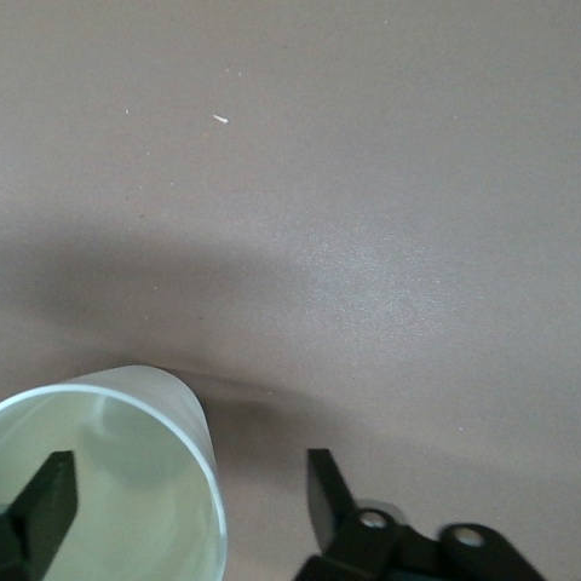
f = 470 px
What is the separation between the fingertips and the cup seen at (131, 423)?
Close to 44 mm.
